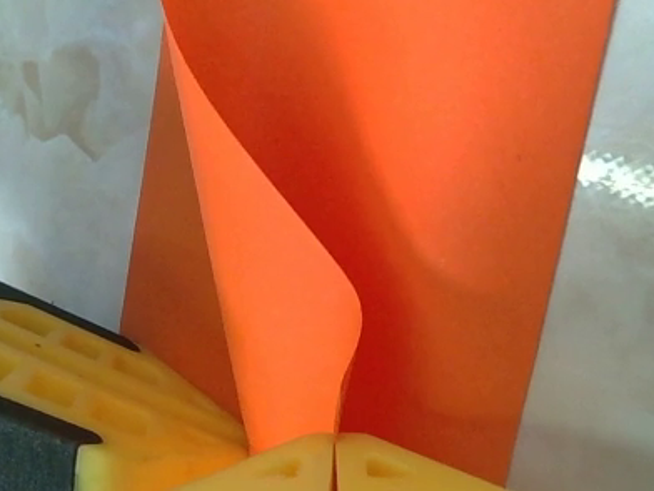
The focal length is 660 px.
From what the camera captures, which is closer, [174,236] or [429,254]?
[429,254]

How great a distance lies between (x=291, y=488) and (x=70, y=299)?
4.46 inches

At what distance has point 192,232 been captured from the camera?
0.137m

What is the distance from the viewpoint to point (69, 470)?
9.2 cm

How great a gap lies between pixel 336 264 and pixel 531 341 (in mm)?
30

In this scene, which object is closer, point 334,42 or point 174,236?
point 334,42

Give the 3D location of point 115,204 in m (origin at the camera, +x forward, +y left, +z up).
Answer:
(0.154, 0.049, 0.010)

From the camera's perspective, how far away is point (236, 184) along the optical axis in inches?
4.17

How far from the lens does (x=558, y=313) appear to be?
90mm

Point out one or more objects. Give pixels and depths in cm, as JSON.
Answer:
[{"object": "sheet", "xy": [467, 144], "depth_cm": 9.5}]

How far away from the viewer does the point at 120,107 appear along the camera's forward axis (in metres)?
0.151

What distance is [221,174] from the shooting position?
0.352 ft

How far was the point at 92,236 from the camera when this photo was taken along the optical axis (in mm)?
161

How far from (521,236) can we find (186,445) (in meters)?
0.065

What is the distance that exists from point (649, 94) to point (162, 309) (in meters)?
0.105

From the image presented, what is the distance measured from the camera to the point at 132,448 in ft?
0.331

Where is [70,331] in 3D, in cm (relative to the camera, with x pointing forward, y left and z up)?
(13.3, 5.1, -1.7)

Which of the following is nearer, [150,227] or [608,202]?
[608,202]
